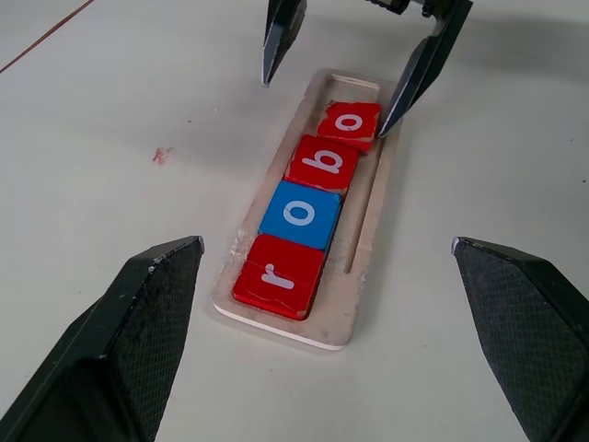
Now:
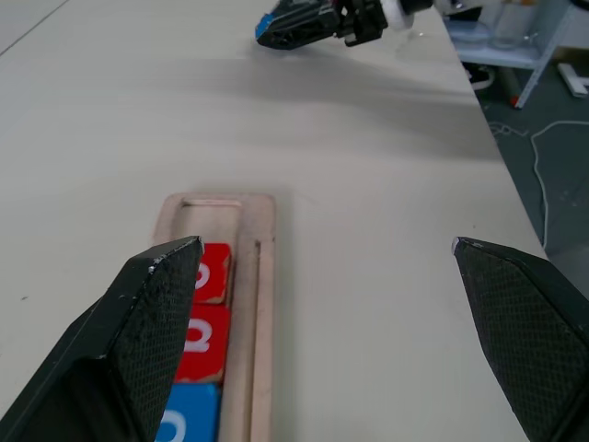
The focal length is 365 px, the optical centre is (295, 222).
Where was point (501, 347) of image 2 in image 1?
on the gripper
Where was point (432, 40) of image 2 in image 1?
out of view
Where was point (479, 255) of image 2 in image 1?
on the gripper
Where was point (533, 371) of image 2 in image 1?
on the gripper
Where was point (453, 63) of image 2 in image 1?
out of view
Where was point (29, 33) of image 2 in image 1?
out of view
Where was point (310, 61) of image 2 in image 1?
out of view
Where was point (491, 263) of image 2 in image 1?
on the gripper
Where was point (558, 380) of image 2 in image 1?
on the gripper
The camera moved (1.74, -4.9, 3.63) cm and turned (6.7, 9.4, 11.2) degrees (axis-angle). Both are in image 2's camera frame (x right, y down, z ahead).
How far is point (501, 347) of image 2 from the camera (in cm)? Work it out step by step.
Match in image 1: it moves with the camera, so can't triangulate
Depth by eye ≈ 7.8 cm
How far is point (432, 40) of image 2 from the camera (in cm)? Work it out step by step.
Match in image 1: out of view, so can't triangulate
Depth by eye ≈ 34.3 cm
